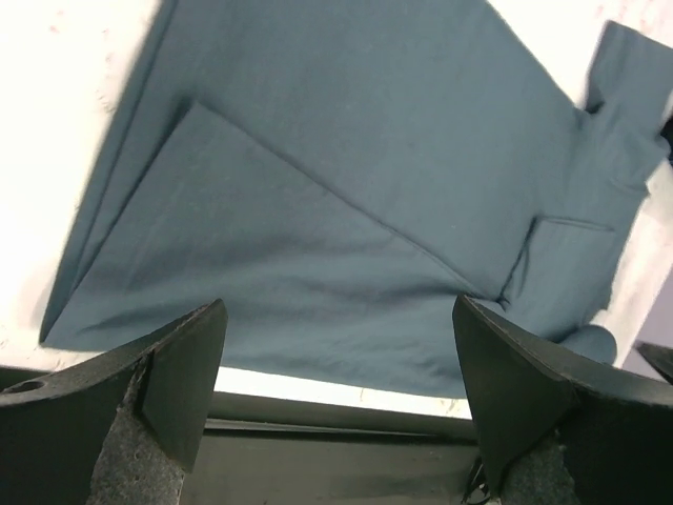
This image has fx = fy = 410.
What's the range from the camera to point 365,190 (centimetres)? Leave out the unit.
31.6
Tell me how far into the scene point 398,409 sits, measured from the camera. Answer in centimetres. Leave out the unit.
42.1
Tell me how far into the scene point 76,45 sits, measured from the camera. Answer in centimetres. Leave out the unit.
19.8
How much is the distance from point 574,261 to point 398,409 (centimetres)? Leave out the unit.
30.1
